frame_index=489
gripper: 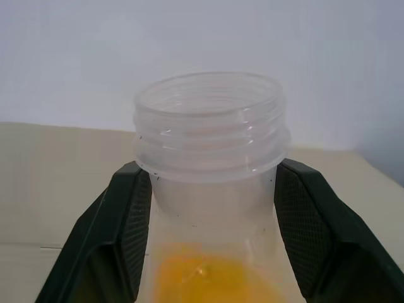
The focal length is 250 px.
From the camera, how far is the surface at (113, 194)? That's 6.8cm.
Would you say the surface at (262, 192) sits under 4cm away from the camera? No.
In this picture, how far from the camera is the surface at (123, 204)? Roughly 6.4cm from the viewpoint.
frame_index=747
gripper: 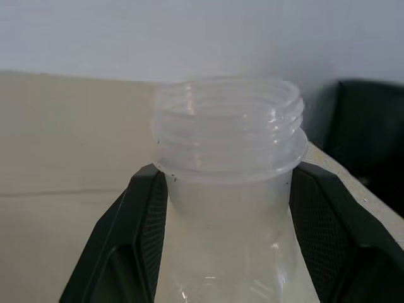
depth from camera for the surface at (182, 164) Its depth is about 7.8cm.
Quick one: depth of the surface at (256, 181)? The surface at (256, 181) sits about 7.6cm away.
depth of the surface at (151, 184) Close to 7.1cm.
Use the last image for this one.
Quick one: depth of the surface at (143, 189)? Looks like 7.0cm.
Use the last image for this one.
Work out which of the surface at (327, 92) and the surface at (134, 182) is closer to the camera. The surface at (134, 182) is in front.
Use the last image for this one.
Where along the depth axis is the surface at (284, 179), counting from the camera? Estimated at 8.0cm.
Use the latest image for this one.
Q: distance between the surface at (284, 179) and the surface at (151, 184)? approx 4.2cm
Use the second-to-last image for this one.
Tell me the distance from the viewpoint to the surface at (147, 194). 7.6cm, roughly.
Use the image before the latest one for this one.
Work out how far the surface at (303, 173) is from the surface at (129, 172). They're about 5.2cm apart.
